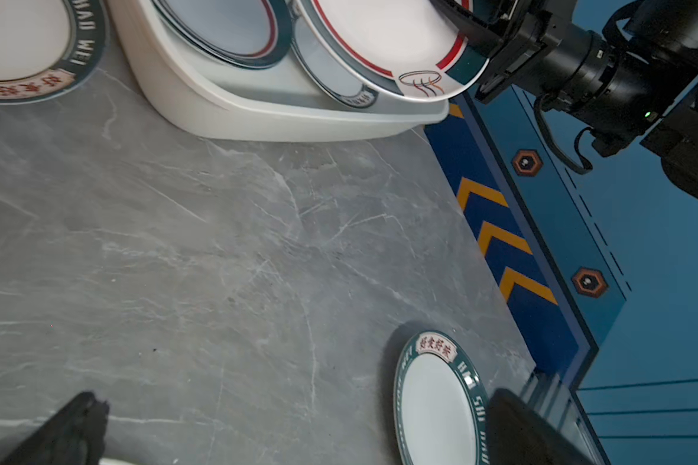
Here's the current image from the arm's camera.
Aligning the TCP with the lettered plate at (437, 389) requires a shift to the right.
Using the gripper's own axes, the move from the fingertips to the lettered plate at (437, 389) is 16.8 cm to the right, 31.4 cm down and 24.9 cm forward.
